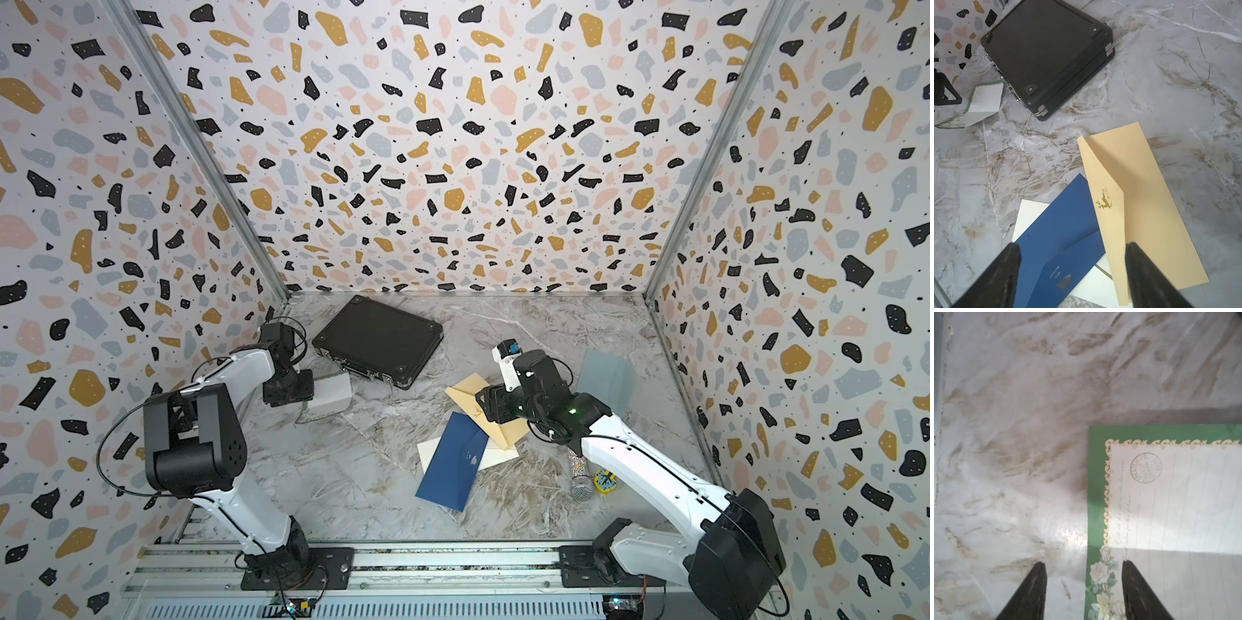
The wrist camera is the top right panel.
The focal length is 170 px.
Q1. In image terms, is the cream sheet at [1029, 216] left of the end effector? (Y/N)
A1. Y

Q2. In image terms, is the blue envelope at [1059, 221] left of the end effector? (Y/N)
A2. Y

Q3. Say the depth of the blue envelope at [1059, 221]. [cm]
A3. approx. 28.3 cm

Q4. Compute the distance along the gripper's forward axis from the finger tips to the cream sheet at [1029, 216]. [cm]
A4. approx. 16.5 cm

